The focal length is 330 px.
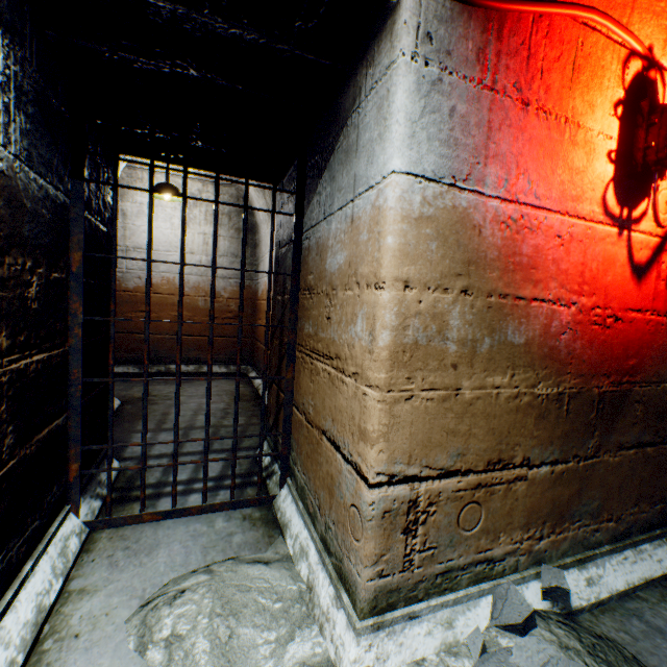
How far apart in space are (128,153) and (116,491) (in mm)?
2155

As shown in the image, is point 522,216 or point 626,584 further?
point 626,584

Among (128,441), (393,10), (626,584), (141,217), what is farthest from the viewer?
(141,217)

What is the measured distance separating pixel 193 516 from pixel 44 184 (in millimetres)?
1701

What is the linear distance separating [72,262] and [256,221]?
4080 mm

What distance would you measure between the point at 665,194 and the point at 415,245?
4.42 feet

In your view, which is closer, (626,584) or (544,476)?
(544,476)

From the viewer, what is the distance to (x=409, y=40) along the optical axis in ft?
3.21

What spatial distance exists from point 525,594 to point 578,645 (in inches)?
7.7

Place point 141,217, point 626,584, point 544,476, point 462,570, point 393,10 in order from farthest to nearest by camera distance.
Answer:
point 141,217 → point 626,584 → point 544,476 → point 462,570 → point 393,10

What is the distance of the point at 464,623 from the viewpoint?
1193 mm

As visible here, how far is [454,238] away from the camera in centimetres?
110

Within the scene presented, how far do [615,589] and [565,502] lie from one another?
1.54ft

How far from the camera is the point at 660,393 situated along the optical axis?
161 centimetres

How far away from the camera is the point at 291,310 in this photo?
1902 mm

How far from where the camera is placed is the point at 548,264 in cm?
126

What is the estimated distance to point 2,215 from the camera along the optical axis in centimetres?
101

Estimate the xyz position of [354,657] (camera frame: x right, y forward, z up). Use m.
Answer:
(0.07, 1.04, -1.01)

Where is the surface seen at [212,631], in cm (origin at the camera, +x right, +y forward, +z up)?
(-41, 114, -102)

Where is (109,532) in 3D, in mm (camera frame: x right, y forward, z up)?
(-1121, 1672, -995)

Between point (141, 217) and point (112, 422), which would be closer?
point (112, 422)

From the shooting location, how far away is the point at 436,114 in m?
1.03

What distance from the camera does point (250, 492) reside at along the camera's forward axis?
2107mm
